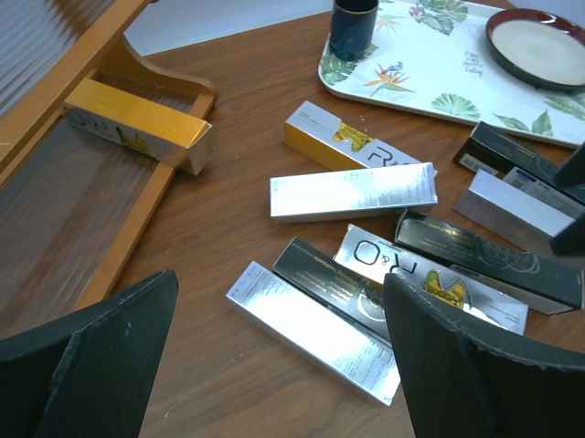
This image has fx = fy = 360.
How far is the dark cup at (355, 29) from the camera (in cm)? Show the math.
Real size ≈ 6.2 cm
Endpoints: (331, 26), (373, 32)
Size in pixels = √((373 − 331)² + (32 − 26)²) = 42 px
Depth = focal length × real size / size in pixels = 360 × 6.2 / 42 = 53.1 cm
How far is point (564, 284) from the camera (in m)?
0.344
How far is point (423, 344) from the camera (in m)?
0.102
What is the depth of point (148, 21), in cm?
53.0
